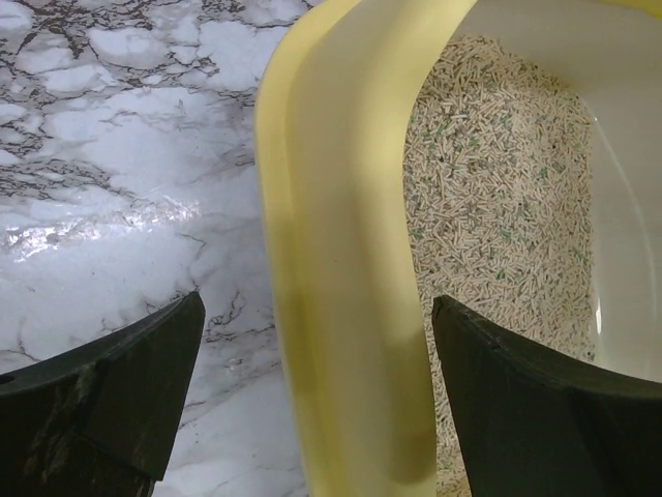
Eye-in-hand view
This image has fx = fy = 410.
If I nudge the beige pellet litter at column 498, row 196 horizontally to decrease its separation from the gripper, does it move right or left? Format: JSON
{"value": "left"}
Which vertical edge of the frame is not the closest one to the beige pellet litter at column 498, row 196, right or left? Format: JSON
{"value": "left"}
